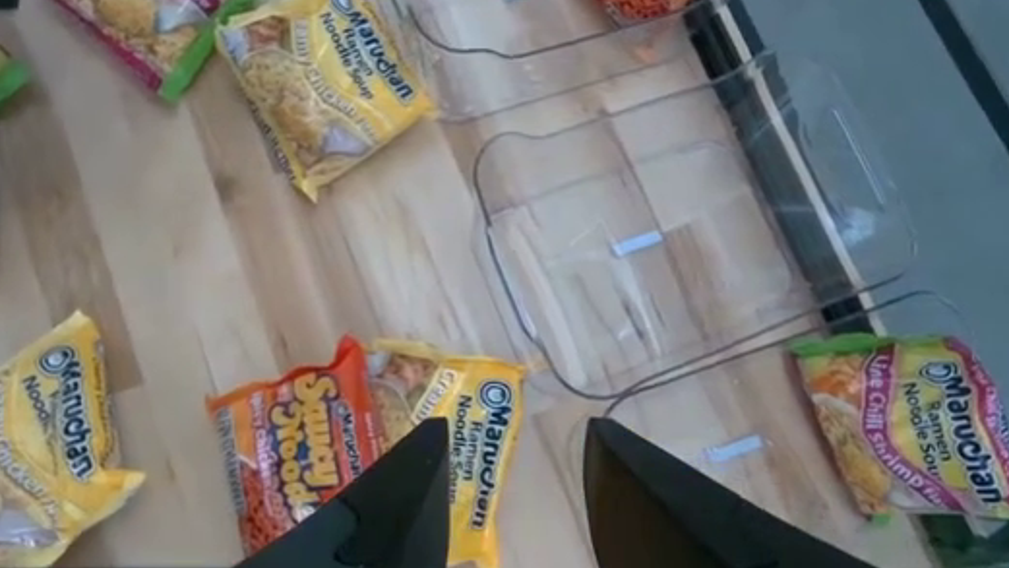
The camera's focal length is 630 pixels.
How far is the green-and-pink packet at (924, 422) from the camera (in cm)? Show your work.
Actual size ≈ 11.1 cm
Endpoints: (835, 461), (997, 392)
Size in the image = √((997 − 835)² + (461 − 392)²) = 176 px
Depth = focal length × actual size ÷ size in the image = 630 × 11.1 ÷ 176 = 39.7 cm
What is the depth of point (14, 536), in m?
0.353
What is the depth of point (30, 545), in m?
0.352
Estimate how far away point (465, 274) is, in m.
0.467
